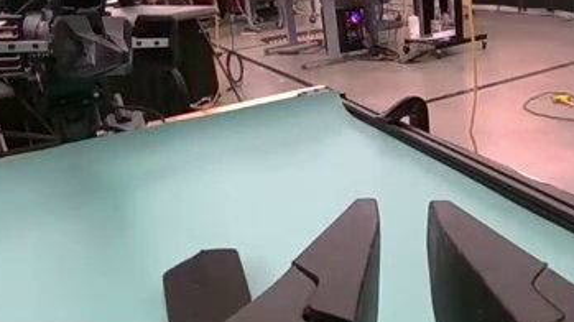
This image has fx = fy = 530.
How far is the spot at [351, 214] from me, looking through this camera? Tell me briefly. 0.095 m, roughly.
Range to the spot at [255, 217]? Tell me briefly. About 0.511 m.
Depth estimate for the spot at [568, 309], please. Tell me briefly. It's 0.060 m away.
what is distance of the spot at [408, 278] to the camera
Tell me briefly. Its depth is about 0.383 m.
